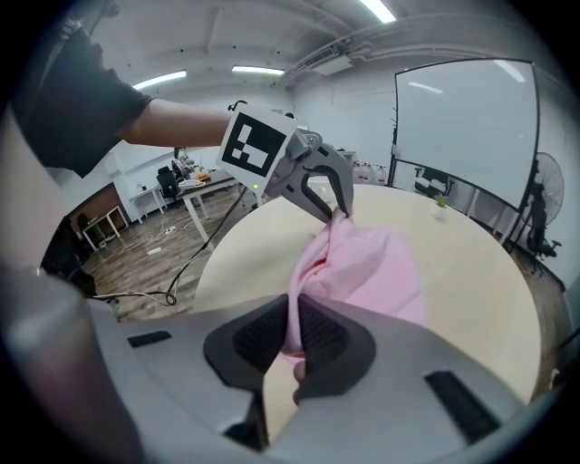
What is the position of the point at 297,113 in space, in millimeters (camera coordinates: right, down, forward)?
(97, -4057, 3981)

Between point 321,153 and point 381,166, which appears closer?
point 321,153

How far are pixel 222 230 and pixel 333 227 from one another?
2028 millimetres

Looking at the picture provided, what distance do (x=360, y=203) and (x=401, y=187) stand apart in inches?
116.58

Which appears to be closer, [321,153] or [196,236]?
[321,153]

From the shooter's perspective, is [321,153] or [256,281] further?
[256,281]

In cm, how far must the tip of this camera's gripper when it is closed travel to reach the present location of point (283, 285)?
13.6

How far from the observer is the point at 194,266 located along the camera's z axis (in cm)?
130.3

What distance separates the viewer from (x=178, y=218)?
2.40 meters

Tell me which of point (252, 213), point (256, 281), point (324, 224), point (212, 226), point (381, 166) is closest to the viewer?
point (256, 281)

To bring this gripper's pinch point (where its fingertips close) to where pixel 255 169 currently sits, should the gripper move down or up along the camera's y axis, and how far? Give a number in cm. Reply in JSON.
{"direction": "up", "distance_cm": 12.2}

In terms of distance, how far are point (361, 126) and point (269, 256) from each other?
3.76 metres

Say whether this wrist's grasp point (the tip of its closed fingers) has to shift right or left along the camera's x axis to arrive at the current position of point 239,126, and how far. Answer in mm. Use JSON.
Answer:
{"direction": "left", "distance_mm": 51}

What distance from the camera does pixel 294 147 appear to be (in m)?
0.14

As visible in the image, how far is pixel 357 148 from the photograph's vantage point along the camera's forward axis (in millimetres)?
2951

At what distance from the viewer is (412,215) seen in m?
0.40

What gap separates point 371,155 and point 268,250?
139.54 inches

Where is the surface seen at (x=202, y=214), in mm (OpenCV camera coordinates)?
(-1868, -294, 2455)

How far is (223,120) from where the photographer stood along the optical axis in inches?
6.90

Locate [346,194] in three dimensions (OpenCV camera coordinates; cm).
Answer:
(7.6, -5.1, 19.2)

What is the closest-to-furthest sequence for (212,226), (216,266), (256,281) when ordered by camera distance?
1. (256,281)
2. (216,266)
3. (212,226)

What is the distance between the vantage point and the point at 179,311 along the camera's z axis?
2.833ft

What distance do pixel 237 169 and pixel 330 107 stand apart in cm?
444.5

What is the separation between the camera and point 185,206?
118.63 inches

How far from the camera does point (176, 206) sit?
3.15 m

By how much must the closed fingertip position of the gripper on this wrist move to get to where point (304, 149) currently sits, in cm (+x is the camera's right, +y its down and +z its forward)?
(1.8, -14.2, 3.6)

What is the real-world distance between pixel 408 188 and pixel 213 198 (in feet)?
15.02
